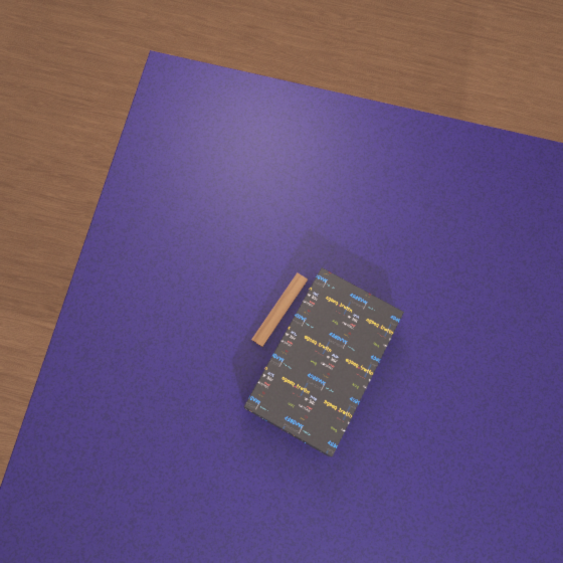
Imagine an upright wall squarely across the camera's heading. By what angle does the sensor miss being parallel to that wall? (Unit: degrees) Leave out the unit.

74

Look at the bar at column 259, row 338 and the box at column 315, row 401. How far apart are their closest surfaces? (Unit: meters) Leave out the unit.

0.009

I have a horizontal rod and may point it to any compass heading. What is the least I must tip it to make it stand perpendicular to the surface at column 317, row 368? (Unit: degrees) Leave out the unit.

90

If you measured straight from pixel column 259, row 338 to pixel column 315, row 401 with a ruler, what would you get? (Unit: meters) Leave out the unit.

0.113

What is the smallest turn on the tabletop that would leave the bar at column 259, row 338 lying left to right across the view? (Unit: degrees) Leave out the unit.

57

